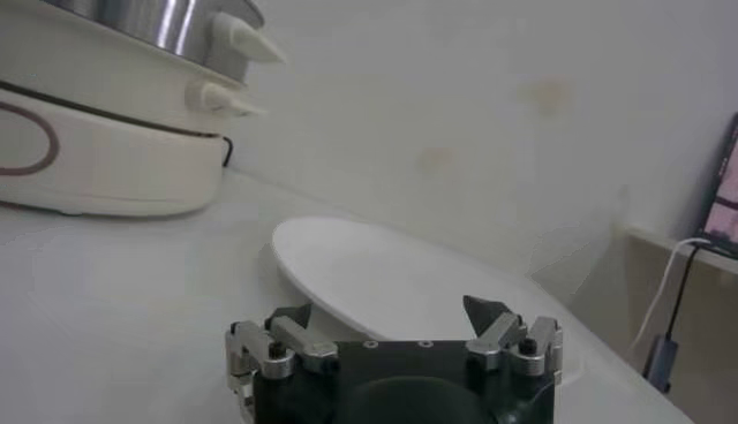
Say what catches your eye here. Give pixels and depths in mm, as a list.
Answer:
- flat white plate (381, 277): 407 mm

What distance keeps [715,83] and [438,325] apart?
29.70 inches

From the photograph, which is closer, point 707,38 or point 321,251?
point 321,251

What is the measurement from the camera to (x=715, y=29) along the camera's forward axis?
2.234ft

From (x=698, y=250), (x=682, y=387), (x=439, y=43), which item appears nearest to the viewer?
(x=698, y=250)

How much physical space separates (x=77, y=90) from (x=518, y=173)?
0.662 meters

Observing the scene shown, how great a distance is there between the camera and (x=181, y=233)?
35.6 cm

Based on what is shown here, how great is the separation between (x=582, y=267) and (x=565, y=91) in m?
0.341

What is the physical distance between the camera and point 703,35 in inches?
26.86

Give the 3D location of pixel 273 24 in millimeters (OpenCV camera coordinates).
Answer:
(-175, -337, 668)

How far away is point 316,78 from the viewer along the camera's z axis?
2.258 ft

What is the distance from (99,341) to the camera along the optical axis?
0.625 ft

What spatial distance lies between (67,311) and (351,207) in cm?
54.2

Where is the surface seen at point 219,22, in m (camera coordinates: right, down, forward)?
(-0.131, -0.165, 0.323)

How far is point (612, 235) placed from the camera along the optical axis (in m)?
0.741

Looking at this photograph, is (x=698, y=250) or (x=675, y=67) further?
(x=675, y=67)

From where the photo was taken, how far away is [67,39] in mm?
258

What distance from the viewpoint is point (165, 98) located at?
0.313m
